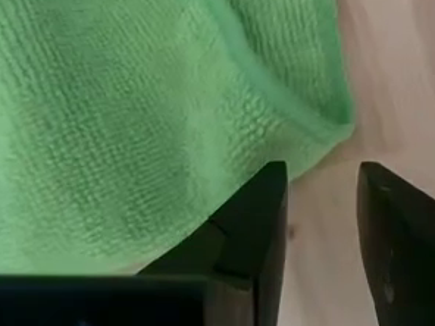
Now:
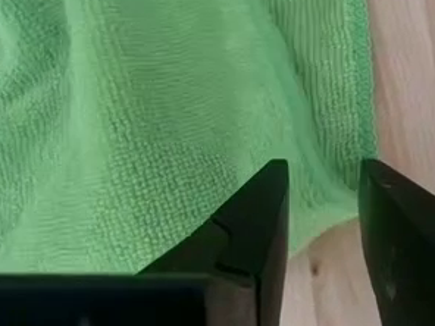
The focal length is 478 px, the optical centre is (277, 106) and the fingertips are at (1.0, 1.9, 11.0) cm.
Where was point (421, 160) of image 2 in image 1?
[401, 91]
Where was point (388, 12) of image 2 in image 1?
out of view
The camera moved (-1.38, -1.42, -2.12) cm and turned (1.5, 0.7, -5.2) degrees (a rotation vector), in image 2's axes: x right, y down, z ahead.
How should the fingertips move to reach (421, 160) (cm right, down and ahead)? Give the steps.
Match in image 1: (401, 91)
Lens distortion: small
Corrected for the turn = (401, 91) rotated by (-1.5, -0.7, 5.2) degrees = (395, 115)
Parallax in y = 115 - 160 = -45 px
Pixels from centre = 115 - 106 = 9 px
Depth = (focal length * move down - pixels from centre * move ahead) / parallax = (478 * (-1.42) - 9 * (-2.12)) / (-45) = (-678.76 - (-19.08)) / (-45) = -659.68 / (-45) = 14.7 cm
Right of the camera = (x - centre x) * depth / focal length = (421 - 277) * 14.7 / 478 = 4.4 cm
Down from the camera = (y - centre y) * depth / focal length = (160 - 106) * 14.7 / 478 = 1.7 cm
From the fingertips = (right, down, depth) - fingertips = (4.4, 1.7, 14.7) - (1.0, 1.9, 11.0) = (3.4, -0.2, 3.7) cm
Between the fingers? no
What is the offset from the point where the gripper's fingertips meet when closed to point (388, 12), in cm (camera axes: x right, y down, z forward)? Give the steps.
Match in image 1: out of view, so can't triangulate
Estimated depth: about 15.7 cm
Right of the camera = (x - centre x) * depth / focal length = (388 - 277) * 15.7 / 478 = 3.6 cm
Down from the camera = (y - centre y) * depth / focal length = (12 - 106) * 15.7 / 478 = -3.1 cm
From the fingertips = (right, down, depth) - fingertips = (3.6, -3.1, 15.7) - (1.0, 1.9, 11.0) = (2.6, -5.0, 4.7) cm
Between the fingers? no
